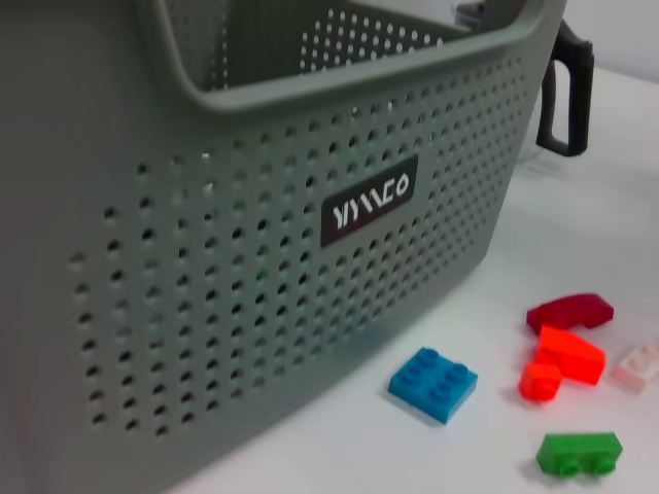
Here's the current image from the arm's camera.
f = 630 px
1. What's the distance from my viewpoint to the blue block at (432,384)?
Looking through the camera, the blue block at (432,384) is about 29.8 cm away.
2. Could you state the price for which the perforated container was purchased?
The purchase price cannot be determined from the photo.
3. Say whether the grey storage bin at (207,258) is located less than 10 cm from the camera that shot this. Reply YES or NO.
NO
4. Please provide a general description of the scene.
A large grey bin with a perforated side and a dark label stands on a white surface. Several small toy bricks in different colours lie on the surface beside it. A black looped part is visible near the far end of the bin.
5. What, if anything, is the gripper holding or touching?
Nothing that can be clearly seen.
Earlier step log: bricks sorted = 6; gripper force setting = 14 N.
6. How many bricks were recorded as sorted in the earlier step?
The log recorded 6 bricks as sorted.
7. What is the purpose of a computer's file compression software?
It reduces the amount of storage space that files occupy.
